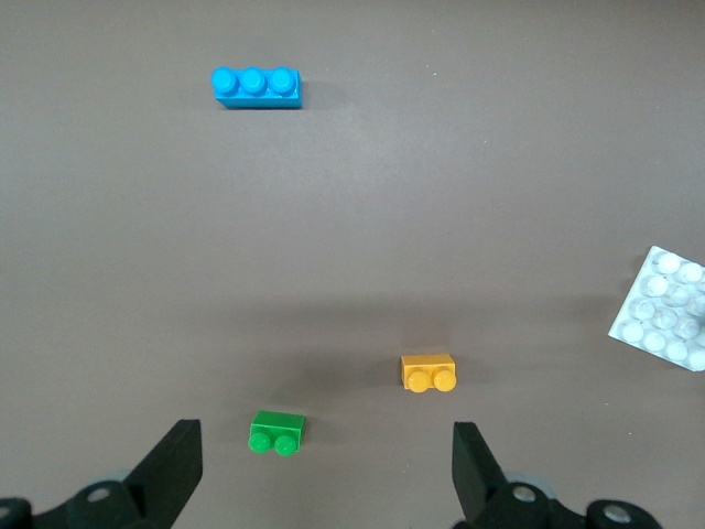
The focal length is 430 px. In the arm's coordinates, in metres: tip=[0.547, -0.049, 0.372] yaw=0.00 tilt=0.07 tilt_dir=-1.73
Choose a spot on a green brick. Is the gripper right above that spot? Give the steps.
Green brick: pixel (275, 430)
Going straight down, the gripper lands at: (350, 272)
Error right in the picture ≈ -0.097 m
Error up in the picture ≈ -0.189 m
Picture right, in the arm's axes = (cos(yaw), sin(yaw)) = (cos(0.00), sin(0.00)) = (1.000, 0.000)
Picture up, in the arm's axes = (-sin(yaw), cos(yaw)) = (0.000, 1.000)
Move = error right · picture right + error up · picture up = -0.097 · (1.000, 0.000) + (-0.189) · (0.000, 1.000) = (-0.097, -0.189) m
Goal = tip + move = (0.547, -0.049) + (-0.097, -0.189) = (0.450, -0.238) m
Length of the move = √((-0.097)² + (-0.189)²) = 0.212 m
Lined up (within 0.02 m)? 0.212 ≥ 0.02, so no
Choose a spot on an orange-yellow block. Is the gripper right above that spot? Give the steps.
Orange-yellow block: pixel (427, 370)
Going straight down, the gripper lands at: (350, 272)
Error right in the picture ≈ 0.091 m
Error up in the picture ≈ -0.117 m
Picture right, in the arm's axes = (cos(yaw), sin(yaw)) = (cos(0.00), sin(0.00)) = (1.000, 0.000)
Picture up, in the arm's axes = (-sin(yaw), cos(yaw)) = (0.000, 1.000)
Move = error right · picture right + error up · picture up = 0.091 · (1.000, 0.000) + (-0.117) · (0.000, 1.000) = (0.091, -0.117) m
Goal = tip + move = (0.547, -0.049) + (0.091, -0.117) = (0.638, -0.166) m
Length of the move = √(0.091² + (-0.117)²) = 0.148 m
Lined up (within 0.02 m)? 0.148 ≥ 0.02, so no
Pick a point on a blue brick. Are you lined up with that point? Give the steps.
Blue brick: pixel (257, 87)
Going straight down, the gripper lands at: (350, 272)
Error right in the picture ≈ -0.097 m
Error up in the picture ≈ 0.215 m
Picture right, in the arm's axes = (cos(yaw), sin(yaw)) = (cos(0.00), sin(0.00)) = (1.000, 0.000)
Picture up, in the arm's axes = (-sin(yaw), cos(yaw)) = (0.000, 1.000)
Move = error right · picture right + error up · picture up = -0.097 · (1.000, 0.000) + 0.215 · (0.000, 1.000) = (-0.097, 0.215) m
Goal = tip + move = (0.547, -0.049) + (-0.097, 0.215) = (0.450, 0.166) m
Length of the move = √((-0.097)² + 0.215²) = 0.236 m
Lined up (within 0.02 m)? 0.236 ≥ 0.02, so no
